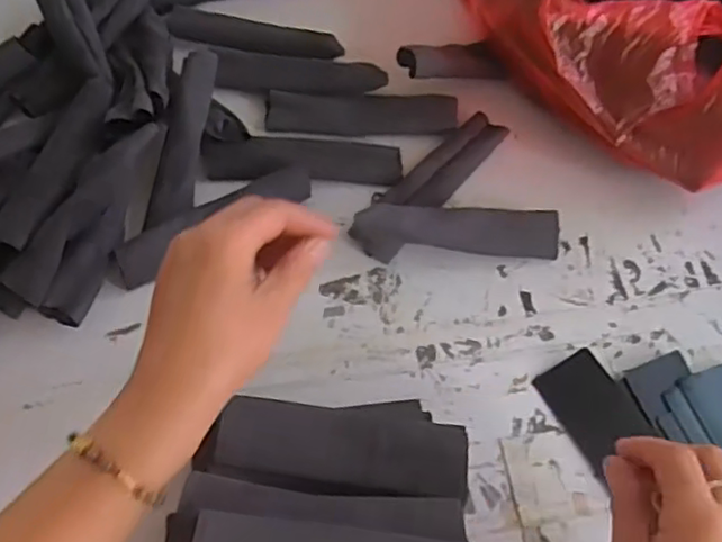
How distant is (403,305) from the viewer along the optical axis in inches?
20.36

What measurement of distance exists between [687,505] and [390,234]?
251 mm

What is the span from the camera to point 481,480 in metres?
0.468

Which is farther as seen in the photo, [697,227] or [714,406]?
[697,227]

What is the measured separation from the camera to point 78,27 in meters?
0.551

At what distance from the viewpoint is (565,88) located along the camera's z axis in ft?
1.679

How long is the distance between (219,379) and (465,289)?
0.236m

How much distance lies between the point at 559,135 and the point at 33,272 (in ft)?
1.324

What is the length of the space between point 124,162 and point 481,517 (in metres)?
0.337

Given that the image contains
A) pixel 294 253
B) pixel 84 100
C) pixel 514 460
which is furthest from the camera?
pixel 84 100

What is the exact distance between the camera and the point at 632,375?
0.491 meters

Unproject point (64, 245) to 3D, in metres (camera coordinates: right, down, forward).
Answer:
(-0.201, -0.017, 0.481)

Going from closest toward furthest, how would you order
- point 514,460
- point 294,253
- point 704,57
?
point 294,253, point 514,460, point 704,57

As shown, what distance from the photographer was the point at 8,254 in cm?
46.8

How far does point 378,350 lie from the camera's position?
1.651ft

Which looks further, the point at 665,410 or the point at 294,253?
the point at 665,410

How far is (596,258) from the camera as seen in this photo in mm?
538

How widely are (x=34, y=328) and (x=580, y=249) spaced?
0.397 meters

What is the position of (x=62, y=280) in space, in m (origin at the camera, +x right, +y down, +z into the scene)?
(-0.202, 0.006, 0.481)

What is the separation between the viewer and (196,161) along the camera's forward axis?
0.540 m

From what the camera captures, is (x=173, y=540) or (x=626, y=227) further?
(x=626, y=227)

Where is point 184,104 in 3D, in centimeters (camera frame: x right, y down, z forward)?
(-13.3, -12.6, 53.9)

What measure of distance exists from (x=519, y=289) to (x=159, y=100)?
297 mm
